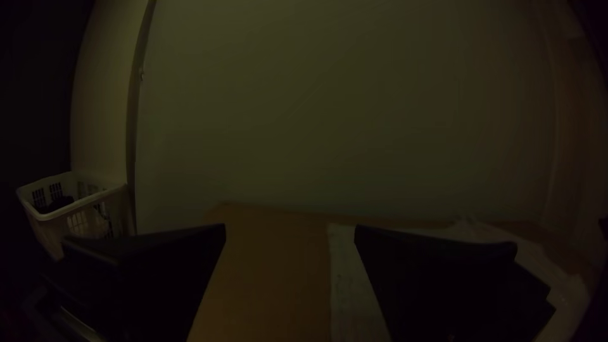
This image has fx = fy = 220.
Query: I need to know which of the spot at (311, 277) and the spot at (138, 183) is farther from the camera.
Result: spot at (138, 183)
Query: What's the camera depth reading for the spot at (464, 72)? Report lengths in inches. Leave out the unit.
Result: 18.3
Query: Measured from the camera, is the spot at (169, 177) farther than the spot at (301, 299)? Yes or no?
Result: Yes.
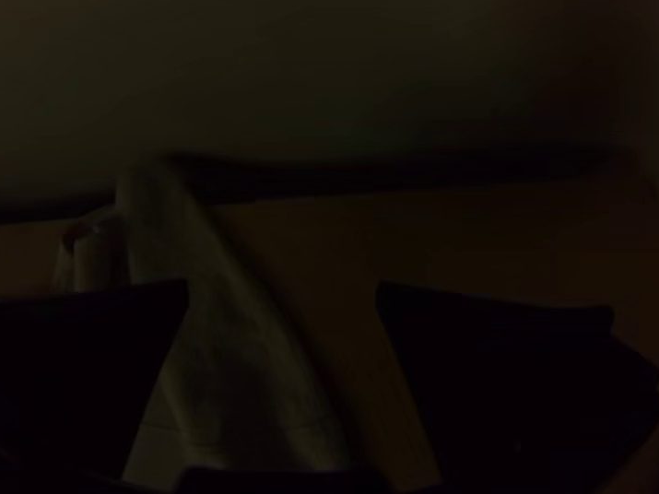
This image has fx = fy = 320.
Query: I need to know which of the spot at (374, 317) and the spot at (457, 153) is farther from the camera.
Result: spot at (457, 153)
Query: What's the camera depth reading for the spot at (352, 340)? Report lengths in inches. Leave out the unit.
Result: 6.3
Query: Measured from the camera, is the spot at (62, 257) farther than the spot at (253, 405)? Yes or no?
Result: Yes.
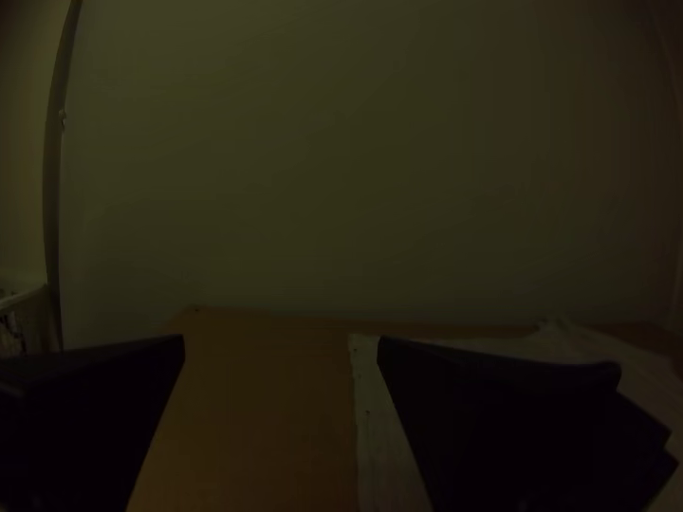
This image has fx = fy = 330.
Query: I need to know which of the spot at (200, 443) and the spot at (338, 127) is farther from the camera.
Result: spot at (338, 127)
Query: What's the camera depth reading for the spot at (322, 452)? Report lengths in inches. Leave out the unit.
Result: 9.2
Query: Measured from the camera, is the spot at (492, 301) farther than the spot at (301, 82)? Yes or no?
Result: Yes.
